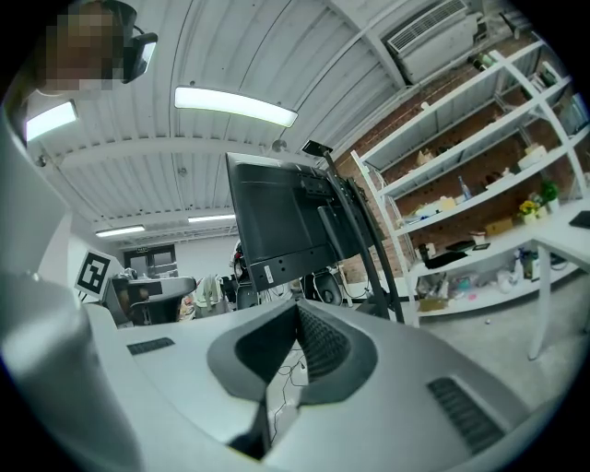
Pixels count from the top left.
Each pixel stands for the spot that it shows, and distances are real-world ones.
Pixel (x=316, y=248) lies at a distance from pixel (x=189, y=257) of about 4.94 meters.
Pixel (x=211, y=298) lies at a distance from pixel (x=413, y=248) of about 2.81 meters.
Pixel (x=328, y=148) lies at a distance from pixel (x=297, y=237) of about 0.80 meters.
In this image, the depth of pixel (x=211, y=298) is roughly 1.69 meters.
In this photo, of pixel (x=189, y=257) and pixel (x=316, y=248), the more distant one is pixel (x=189, y=257).
From the lens, pixel (x=297, y=237) is about 0.60 meters away.
Along the optical axis, pixel (x=377, y=209) is offset behind pixel (x=413, y=248) by 0.38 meters.
As far as I can tell, pixel (x=328, y=148) is 0.96 meters from the camera.
